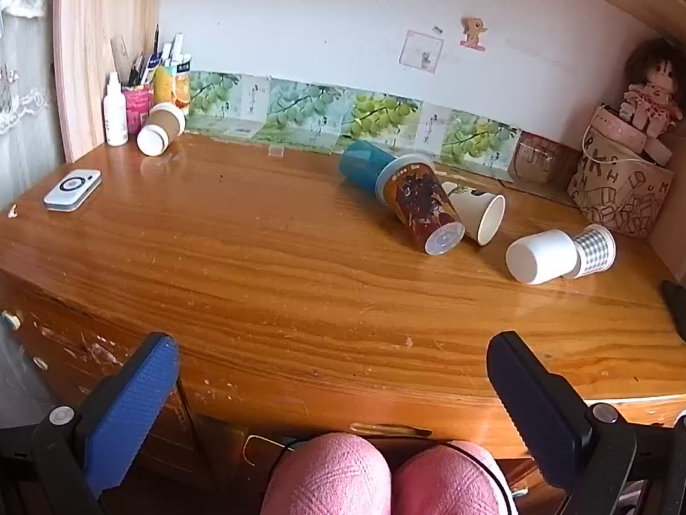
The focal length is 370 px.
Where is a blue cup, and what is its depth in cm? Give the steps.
Pixel: (363, 161)
Edges: (353, 183), (375, 145)
Apparent size = √((375 − 353)² + (183 − 145)²) = 44 px
Actual size ≈ 6.5 cm
Depth = focal length × actual size ÷ apparent size = 370 × 6.5 ÷ 44 = 54.7 cm
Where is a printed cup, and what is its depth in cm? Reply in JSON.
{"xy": [165, 123], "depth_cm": 56.5}
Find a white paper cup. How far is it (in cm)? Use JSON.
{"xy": [543, 256], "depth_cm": 38.8}
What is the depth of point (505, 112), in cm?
65.9
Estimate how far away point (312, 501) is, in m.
0.260
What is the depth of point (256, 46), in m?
0.663
